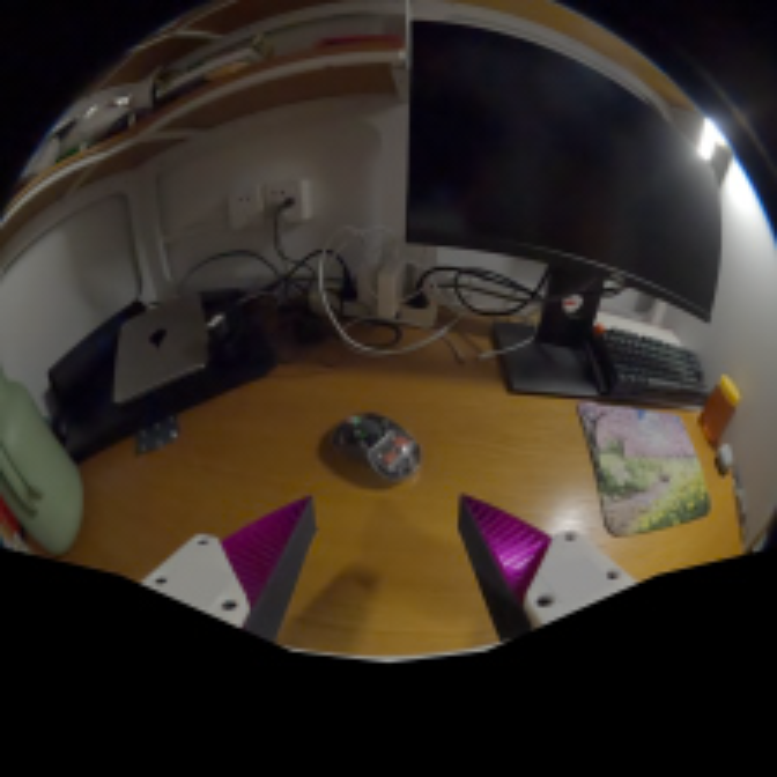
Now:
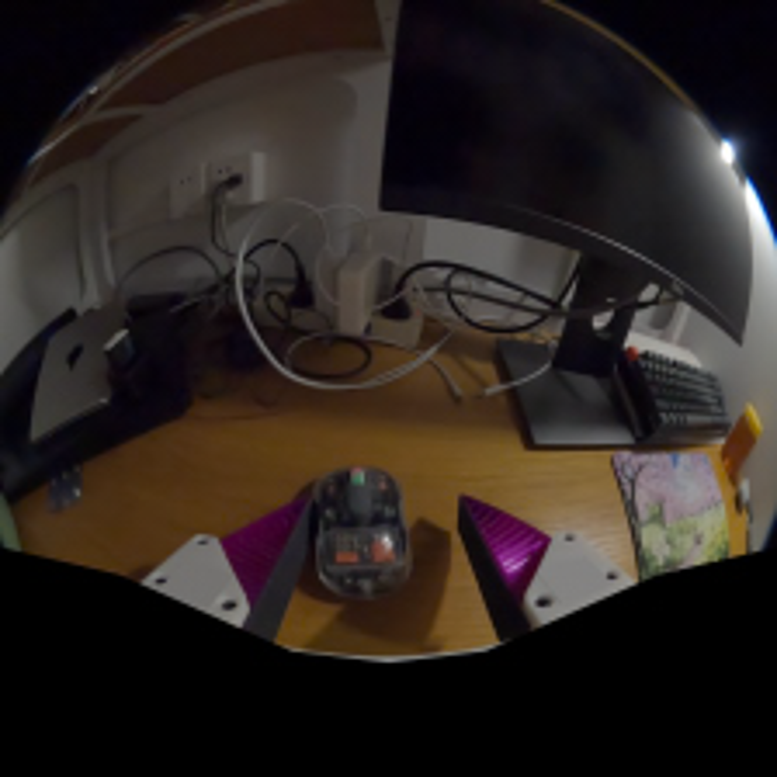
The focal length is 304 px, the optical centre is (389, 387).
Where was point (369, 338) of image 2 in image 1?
[399, 321]
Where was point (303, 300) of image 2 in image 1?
[349, 294]
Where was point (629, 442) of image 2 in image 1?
[594, 394]
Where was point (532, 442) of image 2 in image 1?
[512, 388]
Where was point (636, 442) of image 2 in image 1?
[601, 395]
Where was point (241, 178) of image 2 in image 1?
[293, 200]
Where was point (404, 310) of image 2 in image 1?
[423, 301]
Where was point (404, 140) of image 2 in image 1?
[418, 200]
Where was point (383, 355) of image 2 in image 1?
[409, 333]
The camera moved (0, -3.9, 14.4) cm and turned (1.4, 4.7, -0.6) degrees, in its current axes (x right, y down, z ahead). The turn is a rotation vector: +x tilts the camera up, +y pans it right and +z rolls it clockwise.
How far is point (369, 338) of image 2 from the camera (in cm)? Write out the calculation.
Same point in image 1: (399, 321)
Lens distortion: small
With the camera's turn undone = (399, 321) rotated by (-1.4, -4.7, 0.6) degrees = (375, 329)
Disparity in y = 329 - 338 = -9 px, too small to triangulate
Depth by eye: about 37.8 cm
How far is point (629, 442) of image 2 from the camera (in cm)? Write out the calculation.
Same point in image 1: (594, 394)
Lens distortion: too large to triangulate
Depth by eye: about 25.8 cm
